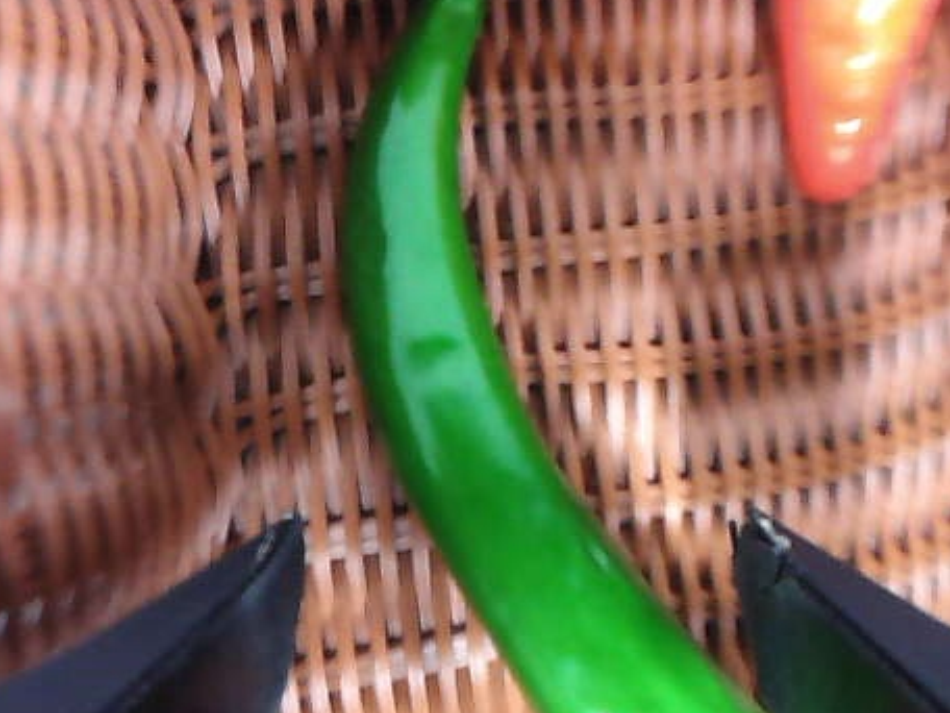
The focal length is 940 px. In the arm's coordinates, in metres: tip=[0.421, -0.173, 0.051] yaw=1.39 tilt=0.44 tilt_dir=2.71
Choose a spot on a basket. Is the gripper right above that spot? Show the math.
Basket: pixel (53, 269)
Going straight down, the gripper lands at: (523, 545)
Offset right in the image ≈ -0.062 m
Offset up in the image ≈ 0.038 m
Image right, in the arm's axes = (cos(yaw), sin(yaw)) = (cos(1.39), sin(1.39)) = (0.180, 0.984)
Image up, in the arm's axes = (-sin(yaw), cos(yaw)) = (-0.984, 0.180)
Move = offset right · image right + offset up · image up = -0.062 · (0.180, 0.984) + 0.038 · (-0.984, 0.180) = (-0.049, -0.054) m
Goal = tip + move = (0.421, -0.173) + (-0.049, -0.054) = (0.372, -0.227) m
Length of the move = √((-0.049)² + (-0.054)²) = 0.073 m
Lined up (within 0.02 m)? 0.073 ≥ 0.02, so no
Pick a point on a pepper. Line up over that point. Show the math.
Pepper: pixel (469, 418)
Going straight down, the gripper lands at: (523, 545)
Offset right in the image ≈ -0.008 m
Offset up in the image ≈ 0.018 m
Image right, in the arm's axes = (cos(yaw), sin(yaw)) = (cos(1.39), sin(1.39)) = (0.180, 0.984)
Image up, in the arm's axes = (-sin(yaw), cos(yaw)) = (-0.984, 0.180)
Move = offset right · image right + offset up · image up = -0.008 · (0.180, 0.984) + 0.018 · (-0.984, 0.180) = (-0.019, -0.005) m
Goal = tip + move = (0.421, -0.173) + (-0.019, -0.005) = (0.402, -0.178) m
Length of the move = √((-0.019)² + (-0.005)²) = 0.01965 m
Already lined up (within 0.02 m)? 0.01965 < 0.02, so yes
